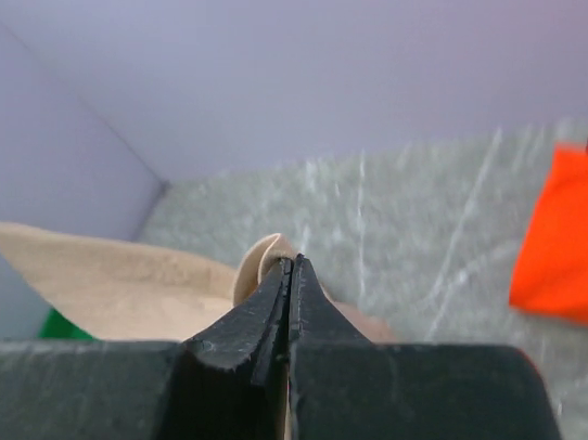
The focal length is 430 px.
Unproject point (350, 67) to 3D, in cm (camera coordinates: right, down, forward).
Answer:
(9.2, -24.5, 67.8)

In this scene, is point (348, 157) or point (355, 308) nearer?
point (355, 308)

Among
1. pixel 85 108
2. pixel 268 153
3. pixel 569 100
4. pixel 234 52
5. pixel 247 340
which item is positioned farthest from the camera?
pixel 85 108

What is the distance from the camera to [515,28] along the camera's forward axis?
54.8 cm

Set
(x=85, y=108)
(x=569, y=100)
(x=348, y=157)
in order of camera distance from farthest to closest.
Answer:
(x=85, y=108)
(x=348, y=157)
(x=569, y=100)

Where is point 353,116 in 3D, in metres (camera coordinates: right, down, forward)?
(0.106, -0.185, 0.755)

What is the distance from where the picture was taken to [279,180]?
0.884 metres

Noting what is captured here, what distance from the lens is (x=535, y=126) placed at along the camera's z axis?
2.132ft

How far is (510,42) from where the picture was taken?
56.4 centimetres

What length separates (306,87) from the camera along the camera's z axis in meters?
0.737

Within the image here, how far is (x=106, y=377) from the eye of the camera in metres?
0.033

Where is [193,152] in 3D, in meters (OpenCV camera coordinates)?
(-0.231, -0.157, 0.991)

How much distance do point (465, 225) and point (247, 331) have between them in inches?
22.76

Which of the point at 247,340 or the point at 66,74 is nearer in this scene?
the point at 247,340

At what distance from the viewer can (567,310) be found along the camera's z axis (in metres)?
0.428

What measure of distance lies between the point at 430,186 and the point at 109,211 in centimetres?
73.1

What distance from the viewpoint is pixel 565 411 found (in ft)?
1.363

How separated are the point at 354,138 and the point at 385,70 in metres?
0.159

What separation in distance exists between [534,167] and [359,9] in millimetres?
341

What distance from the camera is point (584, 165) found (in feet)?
1.565

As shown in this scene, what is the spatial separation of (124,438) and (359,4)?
654 mm

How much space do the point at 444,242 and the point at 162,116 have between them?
2.125ft

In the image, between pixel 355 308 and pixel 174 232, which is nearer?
pixel 355 308
